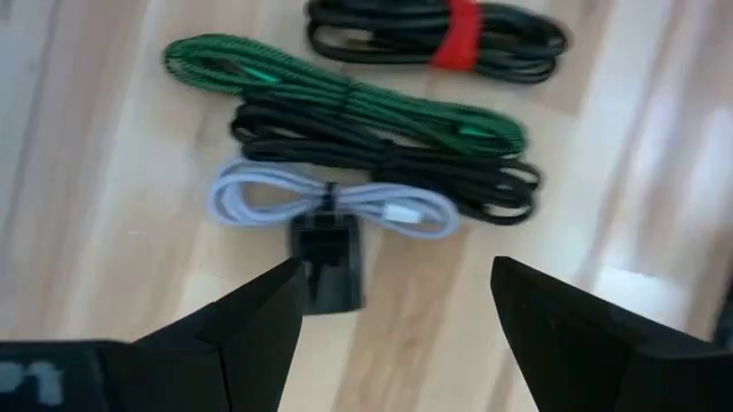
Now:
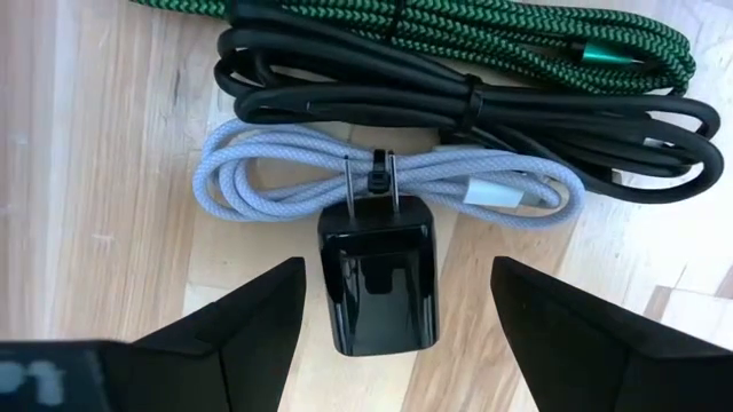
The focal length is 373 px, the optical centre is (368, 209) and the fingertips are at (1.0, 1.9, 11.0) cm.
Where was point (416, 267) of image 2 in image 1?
[349, 254]
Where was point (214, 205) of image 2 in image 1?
[219, 213]
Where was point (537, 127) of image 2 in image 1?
[428, 172]
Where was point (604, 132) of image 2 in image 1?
[470, 178]
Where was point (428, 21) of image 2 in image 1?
[363, 105]
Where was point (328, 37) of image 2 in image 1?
[302, 112]
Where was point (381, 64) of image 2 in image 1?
[333, 129]
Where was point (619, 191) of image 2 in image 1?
[481, 216]
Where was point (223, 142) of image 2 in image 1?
[229, 171]
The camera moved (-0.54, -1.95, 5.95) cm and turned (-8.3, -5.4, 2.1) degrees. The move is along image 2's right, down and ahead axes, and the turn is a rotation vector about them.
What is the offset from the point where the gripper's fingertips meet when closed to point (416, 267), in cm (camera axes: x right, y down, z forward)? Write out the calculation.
Same point in image 1: (349, 254)
Lens distortion: small
With the camera's turn undone = (349, 254) rotated by (8.3, 5.4, -2.1) degrees = (385, 200)
Disparity in y = 200 − 267 = -67 px
Pixels from centre = 200 − 209 = -9 px
Depth = (focal length × move down − pixels from centre × move ahead) ÷ disparity = (373 × (-1.95) − (-9) × 5.95) ÷ (-67) = (-727.35 − (-53.55)) ÷ (-67) = -673.8 ÷ (-67) = 10.1 cm
Right of the camera = (x − centre x) × depth ÷ focal length = (416 − 368) × 10.1 ÷ 373 = 1.3 cm
Down from the camera = (y − centre y) × depth ÷ focal length = (267 − 209) × 10.1 ÷ 373 = 1.6 cm
From the fingertips = (right, down, depth) − fingertips = (1.3, 1.6, 10.1) − (1.0, 1.9, 11.0) = (0.3, -0.3, -0.9) cm
Between the fingers? yes
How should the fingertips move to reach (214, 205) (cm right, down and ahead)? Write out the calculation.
Same point in image 1: (219, 213)
Lens distortion: small
With the camera's turn undone = (219, 213) rotated by (8.3, 5.4, -2.1) degrees = (257, 164)
Disparity in x = 257 − 214 = 43 px
Pixels from centre = 257 − 368 = -111 px
Depth = (focal length × move right − pixels from centre × move ahead) ÷ disparity = (373 × (-0.54) − (-111) × 5.95) ÷ 43 = (-201.42 − (-660.45)) ÷ 43 = 459.03 ÷ 43 = 10.7 cm
Right of the camera = (x − centre x) × depth ÷ focal length = (214 − 368) × 10.7 ÷ 373 = -4.4 cm
Down from the camera = (y − centre y) × depth ÷ focal length = (205 − 209) × 10.7 ÷ 373 = -0.1 cm
From the fingertips = (right, down, depth) − fingertips = (-4.4, -0.1, 10.7) − (1.0, 1.9, 11.0) = (-5.4, -2.0, -0.3) cm
Between the fingers? no
